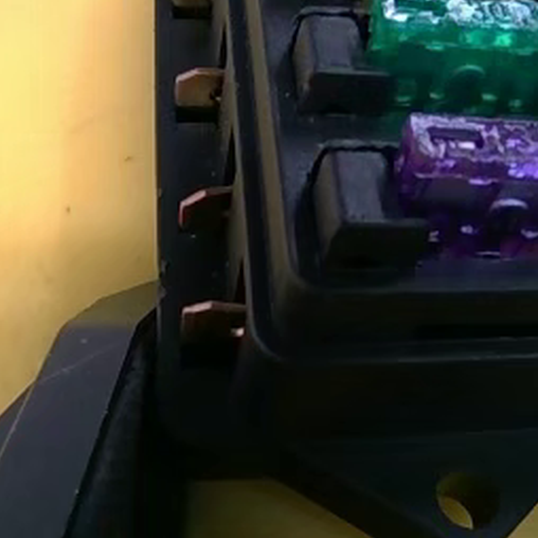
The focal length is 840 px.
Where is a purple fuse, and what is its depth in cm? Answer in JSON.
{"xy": [503, 187], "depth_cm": 6.3}
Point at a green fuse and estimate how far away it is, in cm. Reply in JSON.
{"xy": [473, 54], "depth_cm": 7.3}
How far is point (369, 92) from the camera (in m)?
0.071
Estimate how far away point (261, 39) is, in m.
0.078
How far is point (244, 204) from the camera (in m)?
0.071
